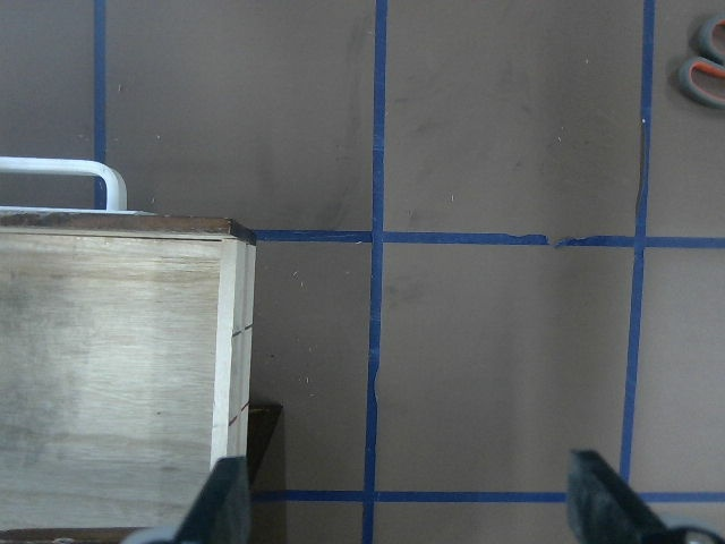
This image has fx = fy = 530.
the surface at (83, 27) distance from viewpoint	450mm.
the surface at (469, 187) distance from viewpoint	470mm.
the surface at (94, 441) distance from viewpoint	347mm.
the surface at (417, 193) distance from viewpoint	469mm.
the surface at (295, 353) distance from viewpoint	476mm.
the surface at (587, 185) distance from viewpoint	472mm.
